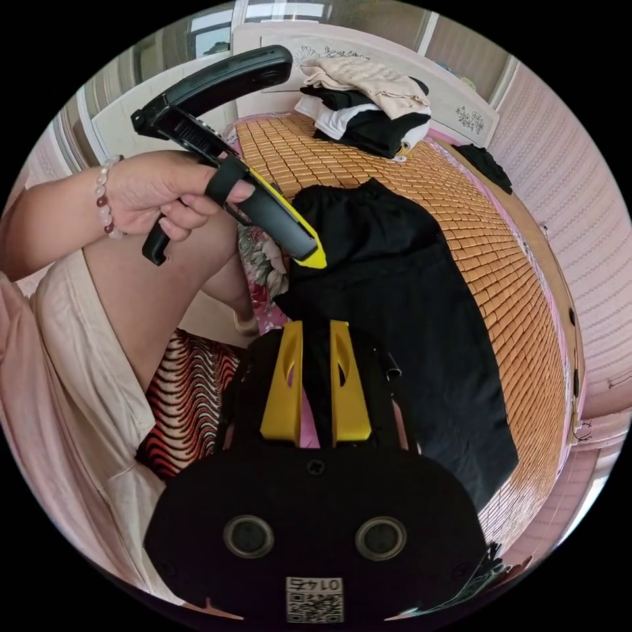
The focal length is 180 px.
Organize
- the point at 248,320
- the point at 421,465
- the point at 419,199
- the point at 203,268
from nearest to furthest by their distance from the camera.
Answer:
1. the point at 421,465
2. the point at 203,268
3. the point at 419,199
4. the point at 248,320

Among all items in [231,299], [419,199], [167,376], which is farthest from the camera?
[231,299]

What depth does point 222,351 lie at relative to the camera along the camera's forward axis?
1.207 ft

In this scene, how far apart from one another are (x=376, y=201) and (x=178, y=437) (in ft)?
1.556

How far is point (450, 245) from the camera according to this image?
34.4 cm

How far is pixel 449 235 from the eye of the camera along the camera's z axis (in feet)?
1.163

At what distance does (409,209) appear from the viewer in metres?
0.259

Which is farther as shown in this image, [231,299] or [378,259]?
[231,299]

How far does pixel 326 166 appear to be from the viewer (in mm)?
370

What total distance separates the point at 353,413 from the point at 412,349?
0.208m

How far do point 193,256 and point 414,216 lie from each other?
0.372m

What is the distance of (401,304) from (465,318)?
138 millimetres

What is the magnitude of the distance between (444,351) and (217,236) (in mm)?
423

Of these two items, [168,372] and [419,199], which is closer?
[168,372]

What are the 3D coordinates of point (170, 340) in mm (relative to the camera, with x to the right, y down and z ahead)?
(-230, 28, 235)

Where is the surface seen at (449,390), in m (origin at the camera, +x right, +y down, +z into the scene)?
(0.199, 0.102, 0.226)

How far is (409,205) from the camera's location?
0.259m

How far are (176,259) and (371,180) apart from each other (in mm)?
375

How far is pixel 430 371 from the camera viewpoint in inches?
9.04

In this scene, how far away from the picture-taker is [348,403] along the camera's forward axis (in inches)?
2.68

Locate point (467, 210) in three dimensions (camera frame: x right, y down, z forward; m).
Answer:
(0.485, -0.360, 0.415)

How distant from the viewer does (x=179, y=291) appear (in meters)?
0.236
